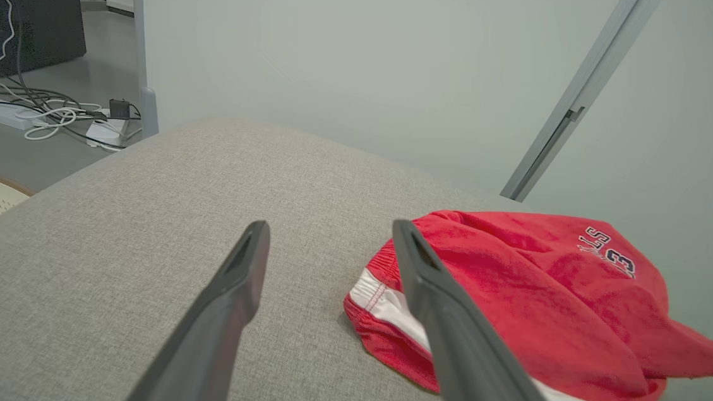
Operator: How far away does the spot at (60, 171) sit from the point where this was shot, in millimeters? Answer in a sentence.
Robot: The depth of the spot at (60, 171) is 813 millimetres.
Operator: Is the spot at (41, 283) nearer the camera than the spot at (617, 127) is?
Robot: yes
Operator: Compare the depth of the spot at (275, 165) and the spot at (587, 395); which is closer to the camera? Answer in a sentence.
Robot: Comparing the spot at (275, 165) with the spot at (587, 395), the nearer to the camera is the spot at (587, 395).
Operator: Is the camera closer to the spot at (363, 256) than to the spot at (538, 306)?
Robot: no
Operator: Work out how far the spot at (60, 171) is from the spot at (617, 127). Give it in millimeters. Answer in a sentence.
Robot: From the spot at (60, 171) to the spot at (617, 127) it is 1427 millimetres.
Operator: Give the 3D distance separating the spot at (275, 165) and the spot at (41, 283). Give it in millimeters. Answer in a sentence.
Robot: A string stretched from the spot at (275, 165) to the spot at (41, 283) would measure 236 millimetres.
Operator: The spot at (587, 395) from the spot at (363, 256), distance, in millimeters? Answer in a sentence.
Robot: Between the spot at (587, 395) and the spot at (363, 256), the distance is 171 millimetres.
